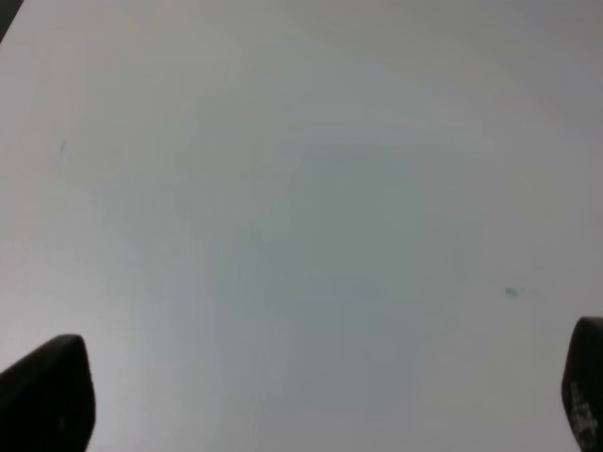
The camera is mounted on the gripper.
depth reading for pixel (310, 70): 493 mm
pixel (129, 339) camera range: 354 mm
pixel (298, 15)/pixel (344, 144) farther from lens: pixel (298, 15)
